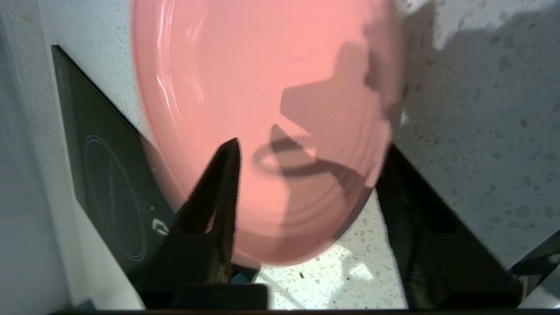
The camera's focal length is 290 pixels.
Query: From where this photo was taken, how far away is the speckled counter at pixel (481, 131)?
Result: The distance from the camera to the speckled counter at pixel (481, 131) is 115 mm.
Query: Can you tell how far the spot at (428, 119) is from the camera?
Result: From the lens, the spot at (428, 119) is about 128 mm away.
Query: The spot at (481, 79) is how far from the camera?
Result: The camera sees the spot at (481, 79) at a depth of 111 mm.
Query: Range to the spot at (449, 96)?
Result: The distance between the lens and the spot at (449, 96) is 120 mm.
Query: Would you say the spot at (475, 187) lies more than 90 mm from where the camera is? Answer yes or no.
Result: Yes
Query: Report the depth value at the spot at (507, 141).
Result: Looking through the camera, the spot at (507, 141) is about 110 mm away.
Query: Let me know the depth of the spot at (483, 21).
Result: The scene depth at the spot at (483, 21) is 107 mm.
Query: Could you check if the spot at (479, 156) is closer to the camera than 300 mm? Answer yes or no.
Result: Yes
